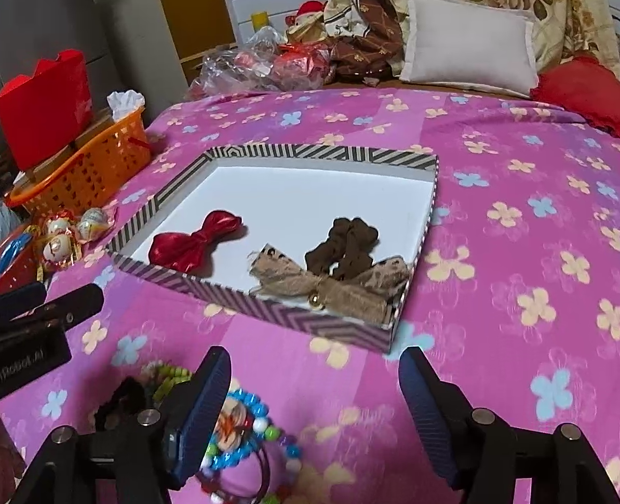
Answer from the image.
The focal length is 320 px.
Operator: Say whether the red bow @ (x=196, y=243) is located less than 7.1 inches from the camera that shot this. True or false?
Robot: false
Operator: Any idea how far the leopard-print bow @ (x=333, y=284) is from the red bow @ (x=196, y=243)?
Robot: 6.2 inches
Operator: What's the distance from my viewpoint to the leopard-print bow @ (x=333, y=284)?
Robot: 9.0 inches
Operator: depth of the striped box @ (x=307, y=320)
Robot: 8.6 inches
Operator: What's the straight distance from the striped box @ (x=307, y=320) over to pixel (x=558, y=269)?
Robot: 9.1 inches
Operator: what is distance between the brown scrunchie @ (x=349, y=247) and the dark scrunchie @ (x=122, y=403)
Robot: 8.9 inches
